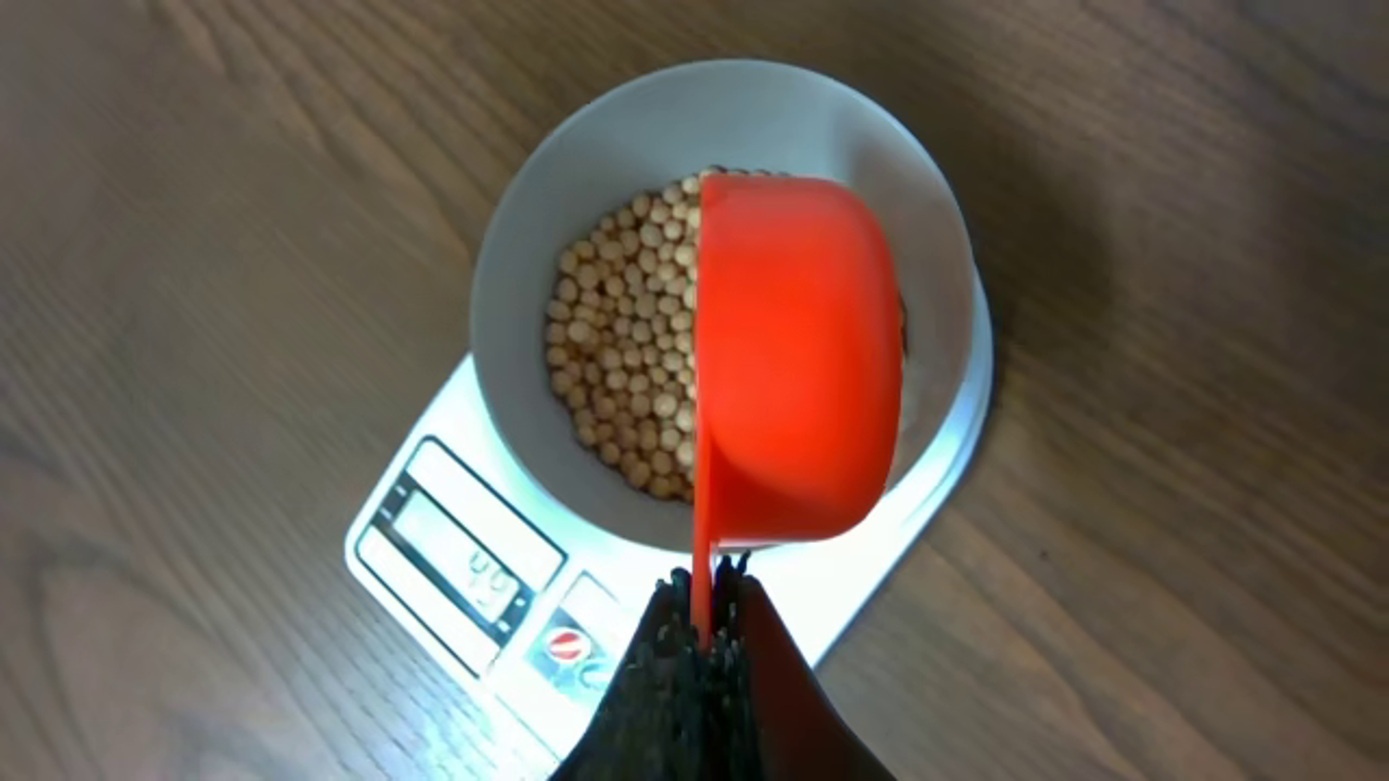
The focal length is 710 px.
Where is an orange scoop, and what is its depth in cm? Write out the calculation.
Position in the image: (797, 326)
Endpoints: (698, 409), (898, 412)
Apparent size = sqrt((898 - 698)^2 + (412 - 409)^2) = 200 px
Actual size: about 2.8 cm
Depth = focal length * actual size / apparent size = 710 * 2.8 / 200 = 9.9 cm
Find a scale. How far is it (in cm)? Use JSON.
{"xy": [513, 586], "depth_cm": 23.4}
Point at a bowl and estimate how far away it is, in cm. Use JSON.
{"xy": [721, 111], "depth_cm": 18.2}
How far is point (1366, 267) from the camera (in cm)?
20.9
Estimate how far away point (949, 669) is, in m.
0.219
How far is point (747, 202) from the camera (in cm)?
10.4
